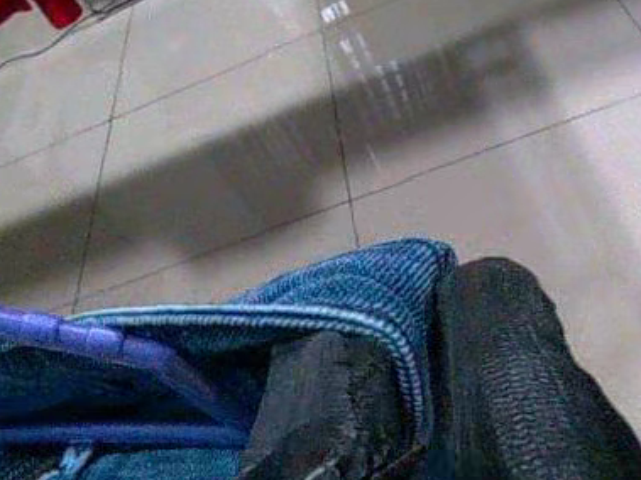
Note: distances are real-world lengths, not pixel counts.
Question: So how far is the spot at (427, 257) from the spot at (322, 359)? Use a full sentence.
Answer: Going straight from the spot at (427, 257) to the spot at (322, 359) covers 25 mm.

Question: So how far is the spot at (129, 288) from the spot at (198, 359)? Use a full sentence.
Answer: Going straight from the spot at (129, 288) to the spot at (198, 359) covers 1161 mm.

Question: So how far is the spot at (619, 7) from the spot at (210, 338)? Use a full sentence.
Answer: Going straight from the spot at (619, 7) to the spot at (210, 338) covers 1226 mm.

Question: What's the z-distance of the spot at (427, 257) from the camera? Use a full sentence.
Answer: From the viewpoint of this photo, the spot at (427, 257) is 91 mm away.

Question: What is the distance between the camera and the spot at (129, 288)? Use a full sentence.
Answer: The camera is separated from the spot at (129, 288) by 1204 mm.

